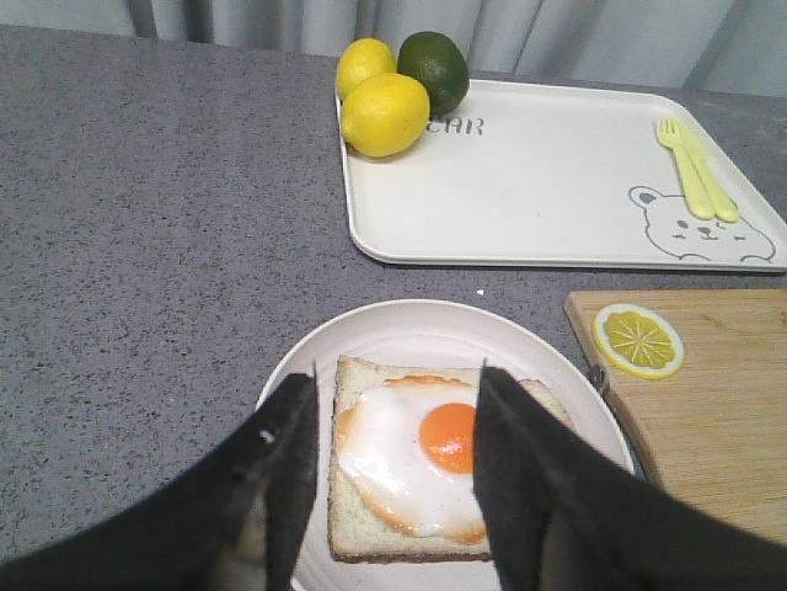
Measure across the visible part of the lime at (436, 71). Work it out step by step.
True size ≈ 7.5 cm
Edge pixels: (409, 36), (460, 101)
Size in the image = √((460 - 409)² + (101 - 36)²) = 83 px
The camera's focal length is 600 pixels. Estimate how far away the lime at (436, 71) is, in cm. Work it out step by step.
Distance = focal length · true size / size in the image = 600 · 7.5 / 83 = 54.2 cm
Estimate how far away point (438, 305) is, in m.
0.374
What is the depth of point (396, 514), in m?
0.284
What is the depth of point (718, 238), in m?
0.508
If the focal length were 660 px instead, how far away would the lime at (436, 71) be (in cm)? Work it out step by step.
Distance = focal length · true size / size in the image = 660 · 7.5 / 83 = 59.6 cm
